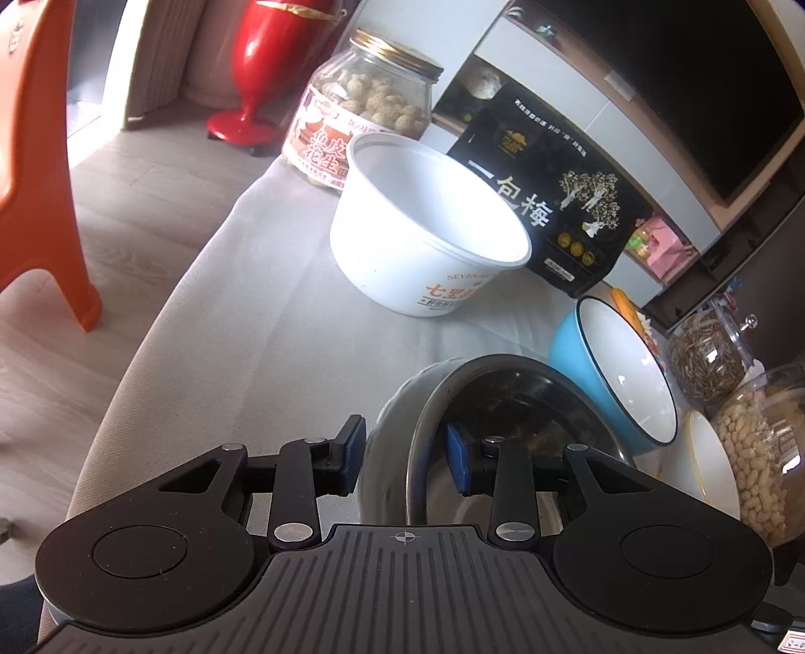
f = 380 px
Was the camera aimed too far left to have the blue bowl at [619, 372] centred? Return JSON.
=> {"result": "yes"}
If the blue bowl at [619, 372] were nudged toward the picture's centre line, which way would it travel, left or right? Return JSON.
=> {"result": "left"}
